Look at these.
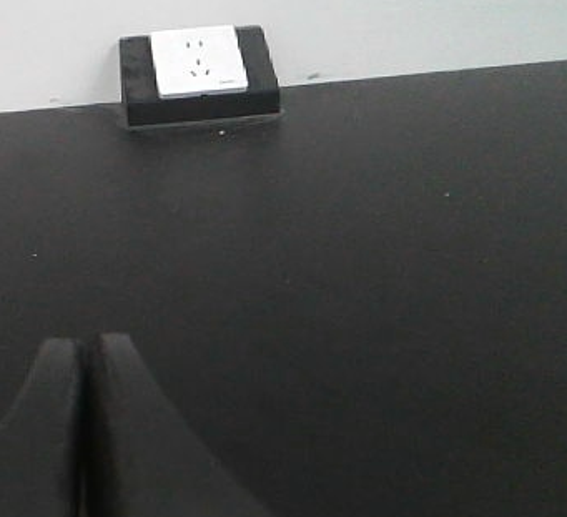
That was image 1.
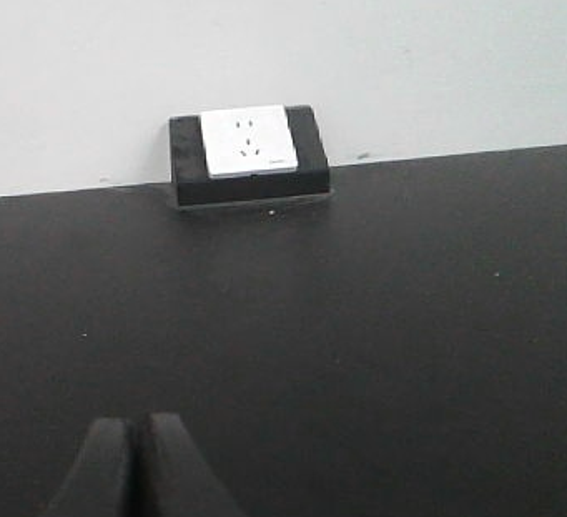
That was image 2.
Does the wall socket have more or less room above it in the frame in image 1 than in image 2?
less
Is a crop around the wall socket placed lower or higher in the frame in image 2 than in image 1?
lower
